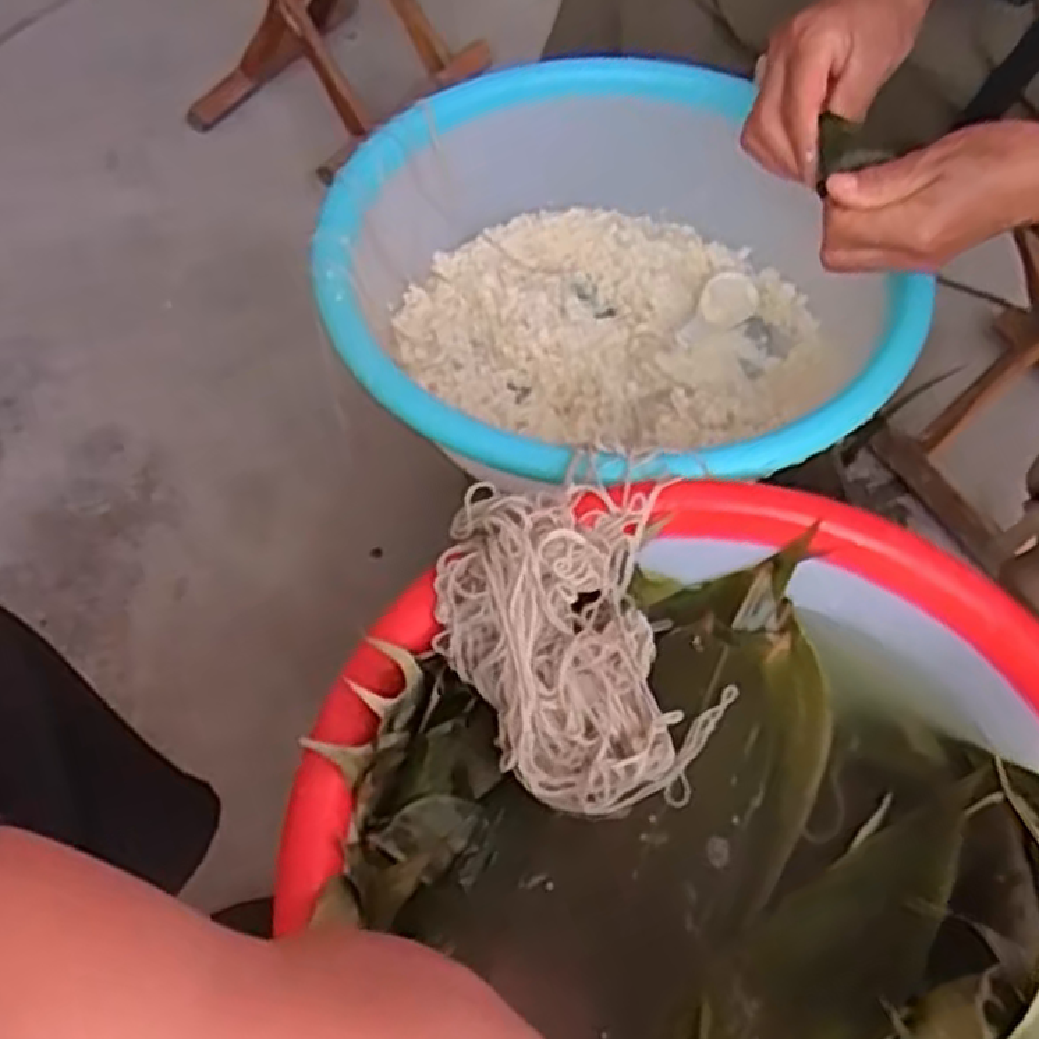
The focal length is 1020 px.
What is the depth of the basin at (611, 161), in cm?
64.6
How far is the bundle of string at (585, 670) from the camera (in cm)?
47.5
